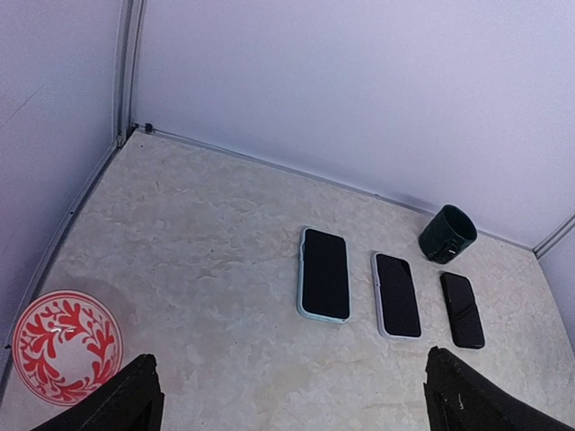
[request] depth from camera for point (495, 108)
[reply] 48.7 centimeters from the camera.
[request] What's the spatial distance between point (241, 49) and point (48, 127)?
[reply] Around 29.6 centimeters, point to point.
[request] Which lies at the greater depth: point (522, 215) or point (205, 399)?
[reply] Point (522, 215) is the more distant one.
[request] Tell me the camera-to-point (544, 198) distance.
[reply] 65.4 centimeters from the camera.
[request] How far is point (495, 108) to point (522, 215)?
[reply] It's about 37.8 centimeters.
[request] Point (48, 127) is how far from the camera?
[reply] 28.5 centimeters.
